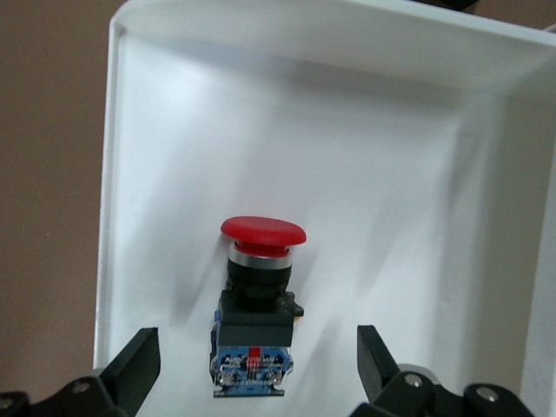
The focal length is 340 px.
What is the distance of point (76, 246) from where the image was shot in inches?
11.69

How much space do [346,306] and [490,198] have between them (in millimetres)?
116

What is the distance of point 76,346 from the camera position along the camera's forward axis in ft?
1.008

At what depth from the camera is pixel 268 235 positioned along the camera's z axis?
0.151 metres

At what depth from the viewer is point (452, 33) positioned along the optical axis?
5.70 inches

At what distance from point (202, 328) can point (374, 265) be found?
0.106 meters

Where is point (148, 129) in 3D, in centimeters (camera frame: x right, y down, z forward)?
(-6.3, -3.9, 16.1)

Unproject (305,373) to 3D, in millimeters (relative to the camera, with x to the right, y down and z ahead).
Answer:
(15, 100, 203)

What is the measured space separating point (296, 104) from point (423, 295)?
14.2 cm

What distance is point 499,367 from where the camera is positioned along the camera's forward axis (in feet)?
0.762

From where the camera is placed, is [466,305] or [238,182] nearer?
[238,182]

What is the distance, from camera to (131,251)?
0.168 meters

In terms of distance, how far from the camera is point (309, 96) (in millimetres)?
180

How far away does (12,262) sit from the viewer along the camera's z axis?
28.7 cm

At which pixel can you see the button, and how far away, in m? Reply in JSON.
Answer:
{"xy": [257, 304], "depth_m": 0.157}

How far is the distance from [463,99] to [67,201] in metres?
0.315

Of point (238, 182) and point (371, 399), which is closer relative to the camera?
point (371, 399)

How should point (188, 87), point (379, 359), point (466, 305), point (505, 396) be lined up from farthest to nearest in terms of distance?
point (466, 305) → point (188, 87) → point (379, 359) → point (505, 396)
